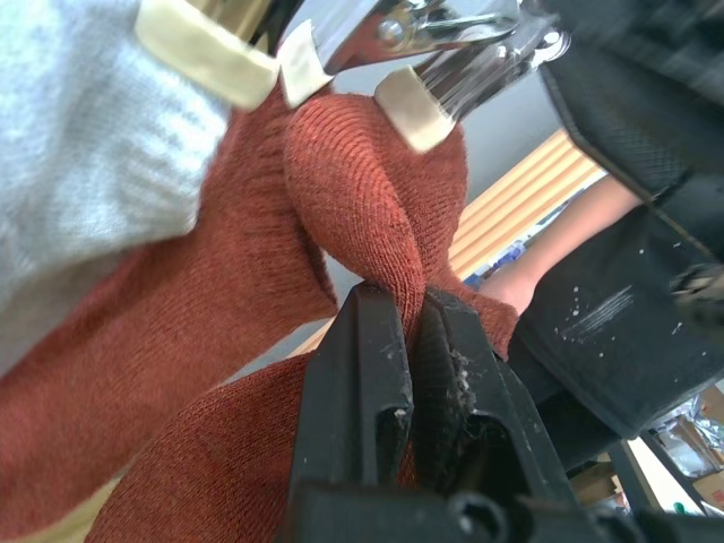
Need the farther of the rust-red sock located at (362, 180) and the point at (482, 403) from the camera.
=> The more distant is the rust-red sock located at (362, 180).
